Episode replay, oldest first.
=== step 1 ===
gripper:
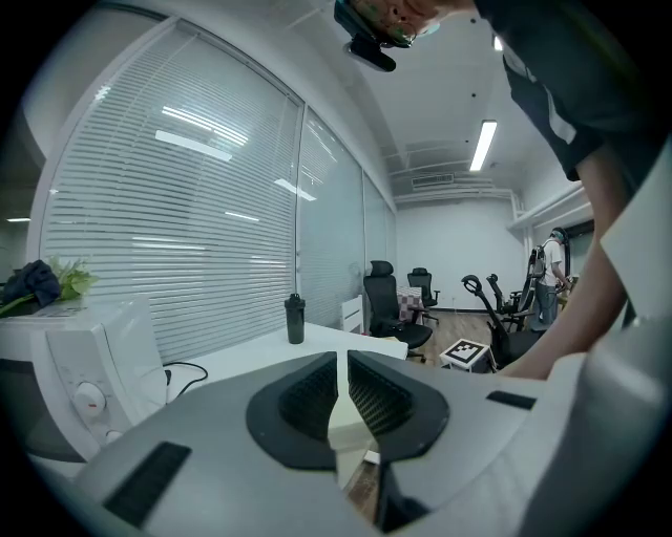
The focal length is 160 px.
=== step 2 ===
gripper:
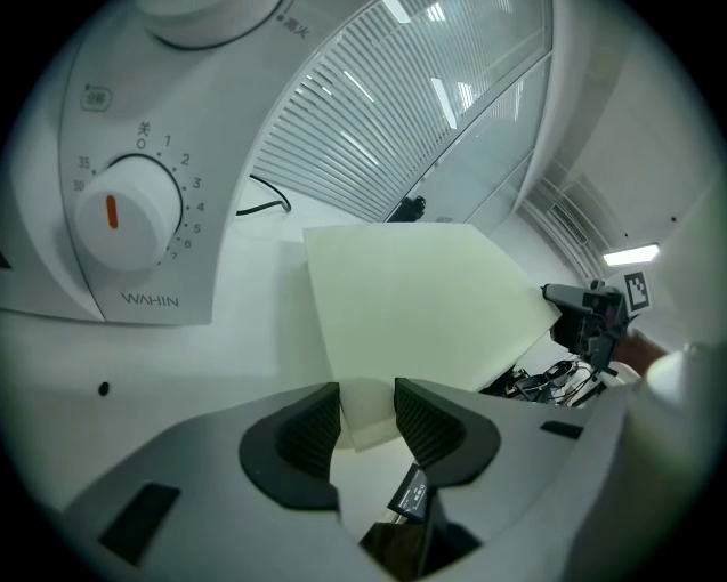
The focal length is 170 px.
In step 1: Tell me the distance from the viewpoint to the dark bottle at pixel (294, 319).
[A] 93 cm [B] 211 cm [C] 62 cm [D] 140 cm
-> [C] 62 cm
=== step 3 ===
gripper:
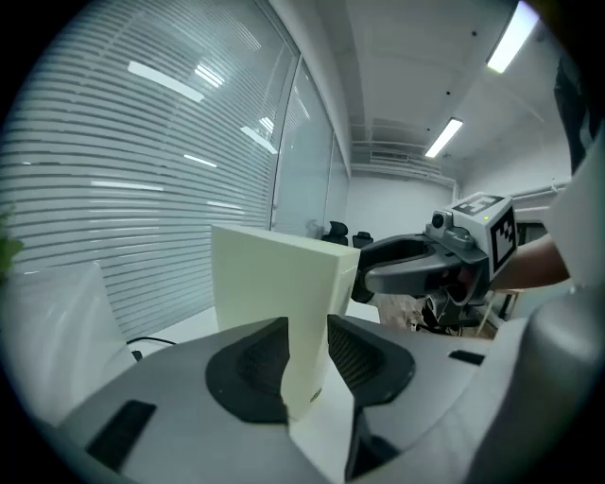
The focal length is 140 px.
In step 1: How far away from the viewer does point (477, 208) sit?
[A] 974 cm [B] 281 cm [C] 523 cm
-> [B] 281 cm
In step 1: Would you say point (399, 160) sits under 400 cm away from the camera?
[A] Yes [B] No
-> [A] Yes
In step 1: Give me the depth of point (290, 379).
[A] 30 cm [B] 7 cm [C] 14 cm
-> [B] 7 cm
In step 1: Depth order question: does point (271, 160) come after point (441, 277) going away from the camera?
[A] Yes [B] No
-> [B] No
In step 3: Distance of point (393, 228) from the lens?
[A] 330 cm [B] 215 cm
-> [A] 330 cm
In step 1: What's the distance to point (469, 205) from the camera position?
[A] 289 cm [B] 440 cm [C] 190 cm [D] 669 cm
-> [A] 289 cm
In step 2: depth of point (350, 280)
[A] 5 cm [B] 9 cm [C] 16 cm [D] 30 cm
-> [C] 16 cm
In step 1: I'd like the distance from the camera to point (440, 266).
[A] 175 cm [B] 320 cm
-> [B] 320 cm
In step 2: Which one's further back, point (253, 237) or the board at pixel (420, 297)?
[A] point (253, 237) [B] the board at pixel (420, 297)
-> [A] point (253, 237)
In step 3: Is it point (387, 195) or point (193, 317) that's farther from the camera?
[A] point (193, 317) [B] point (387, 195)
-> [B] point (387, 195)
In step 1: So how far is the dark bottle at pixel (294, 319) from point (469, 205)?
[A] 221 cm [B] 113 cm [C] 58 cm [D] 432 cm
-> [D] 432 cm
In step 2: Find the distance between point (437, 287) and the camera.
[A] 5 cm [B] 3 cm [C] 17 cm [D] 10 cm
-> [C] 17 cm
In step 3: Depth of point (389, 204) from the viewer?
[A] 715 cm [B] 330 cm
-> [B] 330 cm
